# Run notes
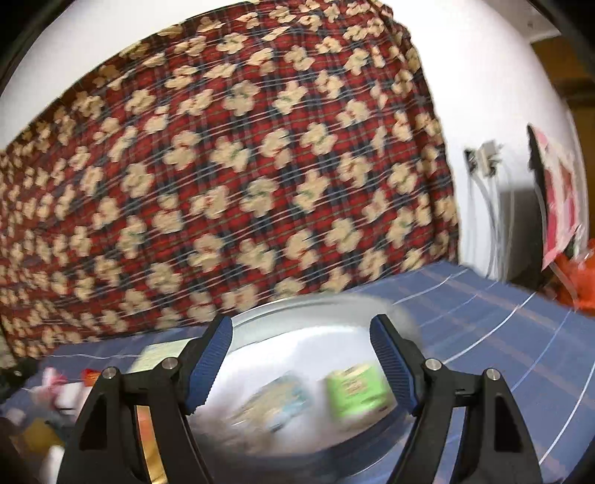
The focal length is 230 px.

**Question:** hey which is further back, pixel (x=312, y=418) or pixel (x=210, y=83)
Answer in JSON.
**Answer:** {"answer": "pixel (x=210, y=83)"}

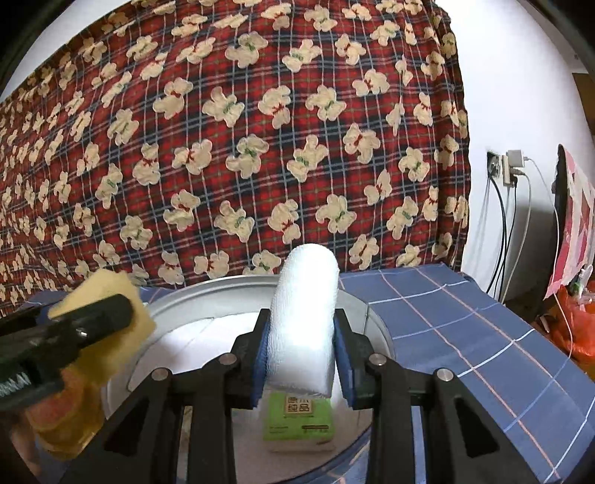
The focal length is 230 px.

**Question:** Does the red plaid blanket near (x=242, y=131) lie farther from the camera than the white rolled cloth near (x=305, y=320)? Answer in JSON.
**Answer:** {"answer": true}

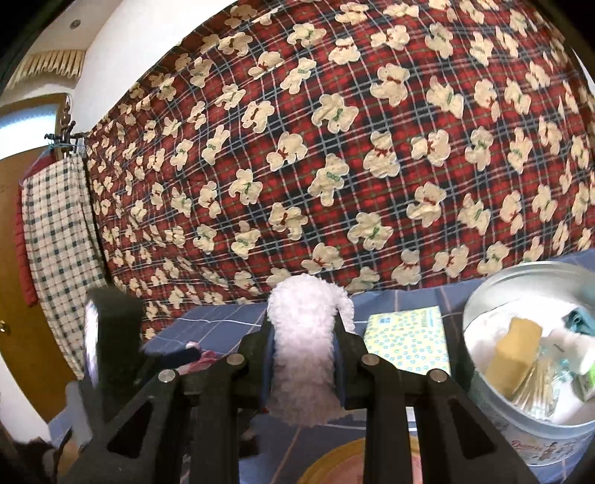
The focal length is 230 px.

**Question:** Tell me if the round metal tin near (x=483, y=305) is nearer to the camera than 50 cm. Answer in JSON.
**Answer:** {"answer": true}

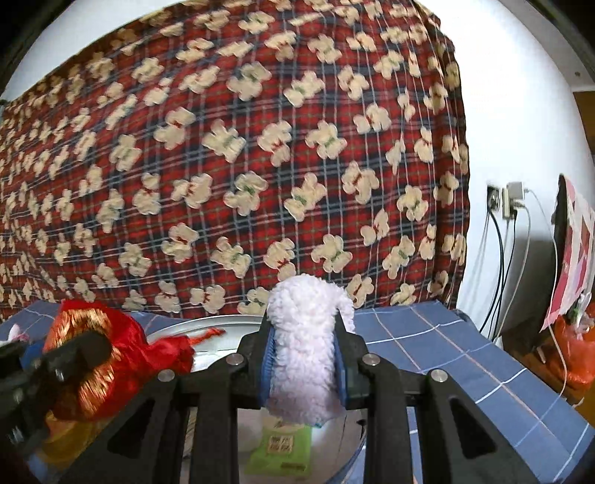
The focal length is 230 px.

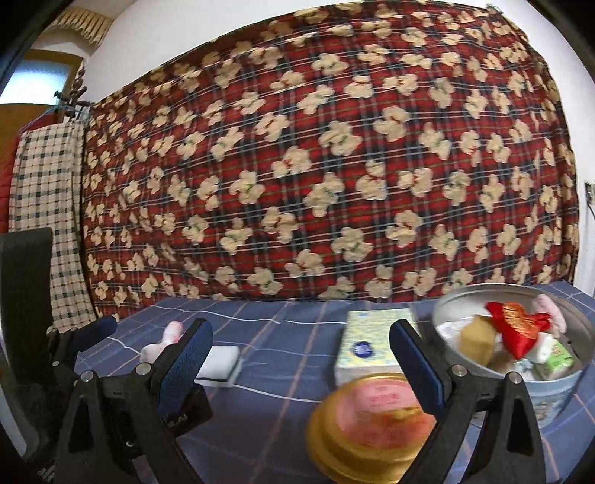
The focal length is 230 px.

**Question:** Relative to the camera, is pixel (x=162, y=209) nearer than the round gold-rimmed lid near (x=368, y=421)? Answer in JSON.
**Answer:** {"answer": false}

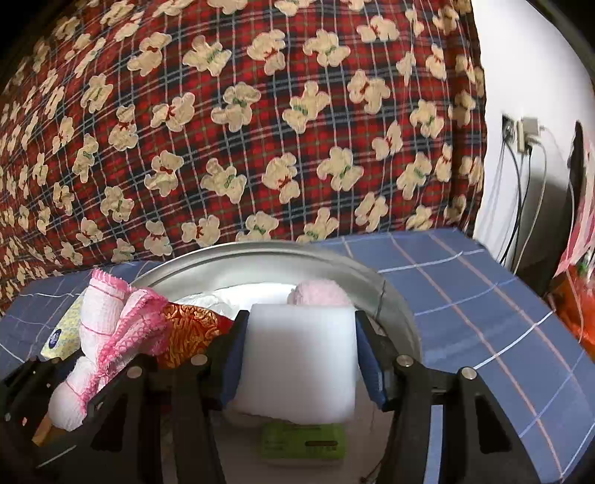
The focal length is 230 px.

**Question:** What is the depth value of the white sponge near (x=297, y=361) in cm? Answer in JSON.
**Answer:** {"answer_cm": 9.2}

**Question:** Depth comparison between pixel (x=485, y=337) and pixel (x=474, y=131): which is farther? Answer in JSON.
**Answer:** {"answer": "pixel (x=474, y=131)"}

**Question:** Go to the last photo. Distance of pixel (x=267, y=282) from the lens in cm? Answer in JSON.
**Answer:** {"answer_cm": 28.1}

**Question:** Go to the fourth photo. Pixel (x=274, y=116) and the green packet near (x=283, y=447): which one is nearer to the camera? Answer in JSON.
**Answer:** {"answer": "green packet near (x=283, y=447)"}

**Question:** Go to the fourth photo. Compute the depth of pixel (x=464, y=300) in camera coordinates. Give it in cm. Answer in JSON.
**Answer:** {"answer_cm": 51.2}

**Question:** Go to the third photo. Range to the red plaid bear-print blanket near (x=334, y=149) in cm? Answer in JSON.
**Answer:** {"answer_cm": 33.6}

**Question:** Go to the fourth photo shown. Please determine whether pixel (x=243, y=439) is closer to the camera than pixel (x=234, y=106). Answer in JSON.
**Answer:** {"answer": true}

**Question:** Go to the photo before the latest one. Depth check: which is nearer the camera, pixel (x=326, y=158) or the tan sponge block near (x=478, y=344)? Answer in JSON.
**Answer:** {"answer": "tan sponge block near (x=478, y=344)"}

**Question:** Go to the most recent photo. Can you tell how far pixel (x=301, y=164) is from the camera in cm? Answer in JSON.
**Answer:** {"answer_cm": 33.7}

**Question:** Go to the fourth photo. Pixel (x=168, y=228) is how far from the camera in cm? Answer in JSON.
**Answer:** {"answer_cm": 35.9}

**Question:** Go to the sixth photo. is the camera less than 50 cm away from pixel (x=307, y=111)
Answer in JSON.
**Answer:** {"answer": true}

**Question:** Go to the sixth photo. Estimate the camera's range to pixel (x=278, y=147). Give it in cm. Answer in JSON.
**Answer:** {"answer_cm": 31.8}

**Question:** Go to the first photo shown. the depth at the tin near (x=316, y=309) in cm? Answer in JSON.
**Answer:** {"answer_cm": 35.6}

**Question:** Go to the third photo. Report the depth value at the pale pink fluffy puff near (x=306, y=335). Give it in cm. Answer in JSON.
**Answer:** {"answer_cm": 9.2}

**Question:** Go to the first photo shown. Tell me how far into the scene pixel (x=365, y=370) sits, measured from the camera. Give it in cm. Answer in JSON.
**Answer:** {"answer_cm": 20.7}

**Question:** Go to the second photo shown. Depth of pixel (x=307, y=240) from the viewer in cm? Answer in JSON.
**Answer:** {"answer_cm": 42.8}

